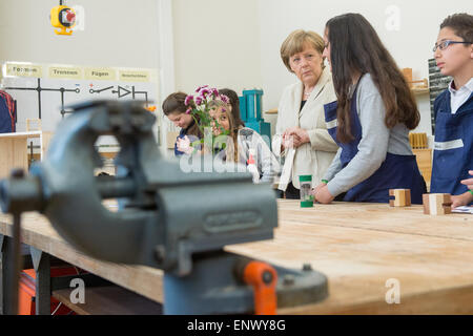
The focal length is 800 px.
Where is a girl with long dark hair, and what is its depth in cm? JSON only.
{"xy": [367, 119], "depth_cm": 314.0}
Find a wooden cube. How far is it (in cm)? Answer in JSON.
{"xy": [436, 204], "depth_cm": 263.2}
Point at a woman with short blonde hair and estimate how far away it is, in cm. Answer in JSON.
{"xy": [304, 113], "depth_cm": 396.3}
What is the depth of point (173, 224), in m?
1.604
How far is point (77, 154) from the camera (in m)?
1.595
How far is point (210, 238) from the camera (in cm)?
163.1
